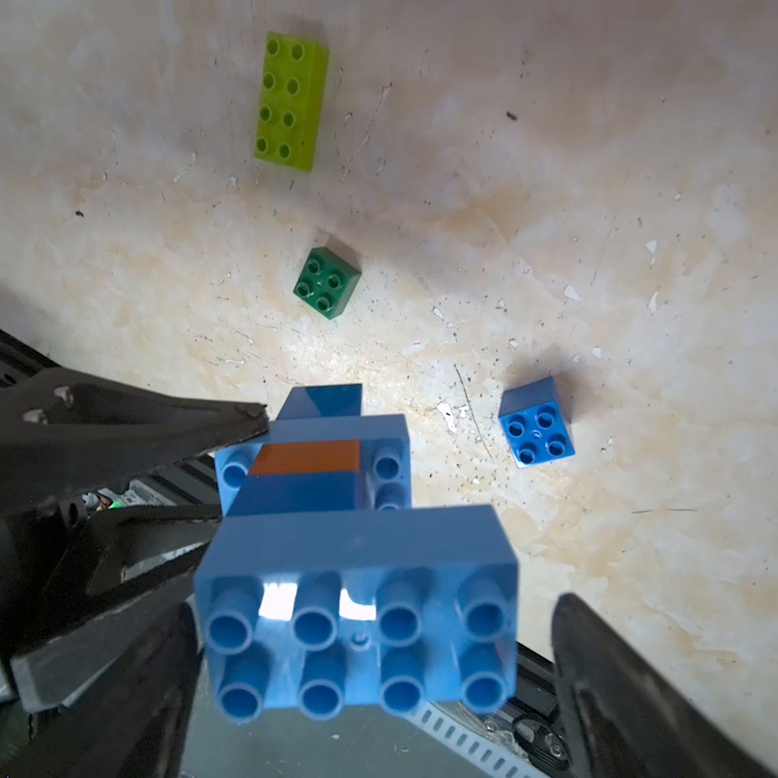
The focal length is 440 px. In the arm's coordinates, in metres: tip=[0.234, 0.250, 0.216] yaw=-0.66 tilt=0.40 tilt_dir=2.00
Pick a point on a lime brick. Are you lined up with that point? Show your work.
Lime brick: pixel (293, 74)
Where the gripper would land: (375, 623)
Error right in the picture ~ -0.118 m
Error up in the picture ~ 0.160 m
Picture right, in the arm's axes = (cos(yaw), sin(yaw)) = (cos(-0.66), sin(-0.66)) = (0.790, -0.613)
Picture up, in the arm's axes = (-sin(yaw), cos(yaw)) = (0.613, 0.790)
Move = error right * picture right + error up * picture up = -0.118 * (0.790, -0.613) + 0.160 * (0.613, 0.790) = (0.005, 0.199) m
Goal = tip + move = (0.234, 0.250) + (0.005, 0.199) = (0.239, 0.449) m
Length of the move = sqrt(0.005**2 + 0.199**2) = 0.199 m
Lined up (within 0.02 m)? 0.199 >= 0.02, so no
